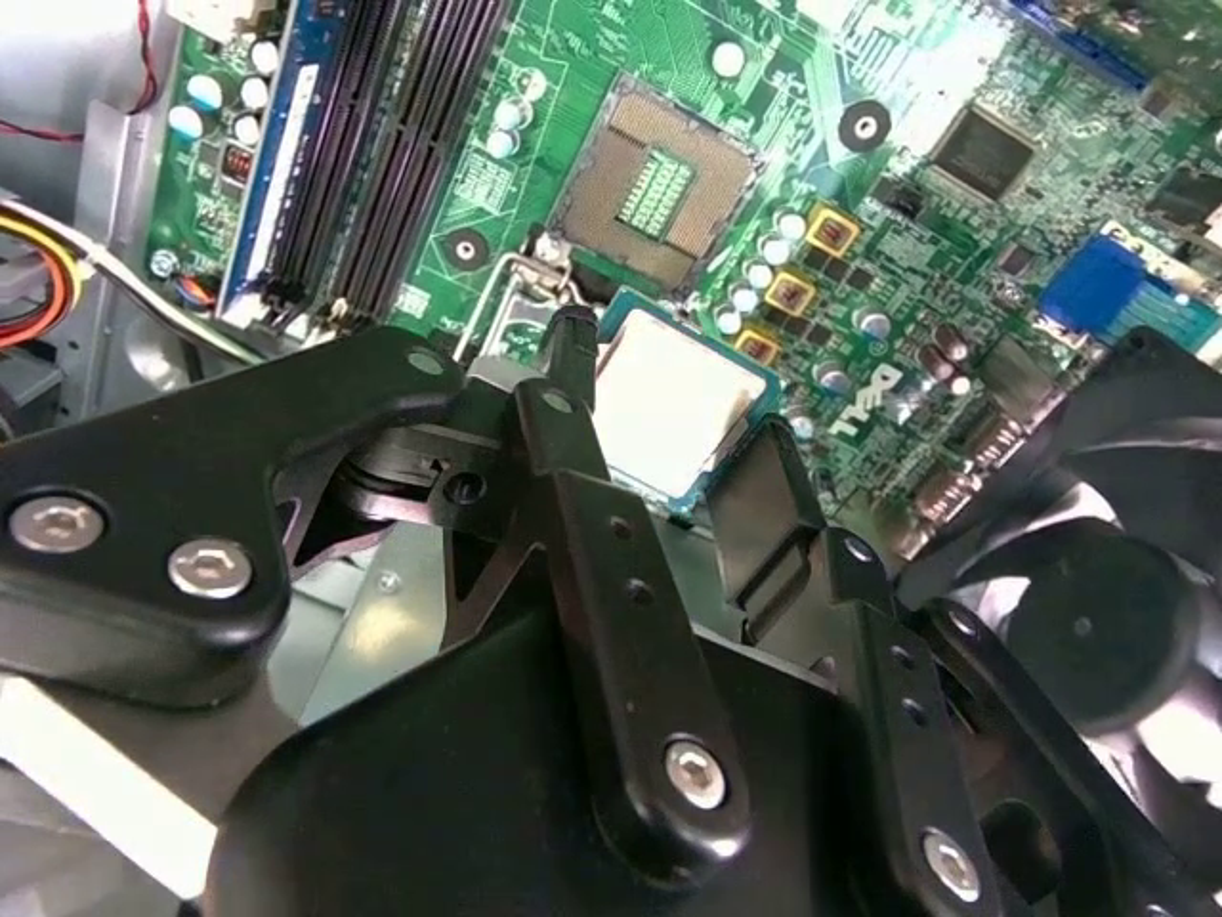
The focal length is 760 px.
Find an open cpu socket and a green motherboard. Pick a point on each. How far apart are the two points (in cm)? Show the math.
Open cpu socket: at (659, 191), depth ≈ 19.2 cm
Green motherboard: at (917, 79), depth ≈ 17.7 cm
Gap in the image plane ≈ 6.4 cm
Depth gap = 19.2 - 17.7 = 1.5 cm
Distance = √(gap in the image plane² + depth gap²) = √(6.4² + 1.5²) = 6.6 cm
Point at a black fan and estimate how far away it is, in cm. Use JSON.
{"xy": [1117, 633], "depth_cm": 13.0}
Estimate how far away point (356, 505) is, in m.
0.104
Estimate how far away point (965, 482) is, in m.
0.231
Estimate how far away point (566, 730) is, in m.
0.069
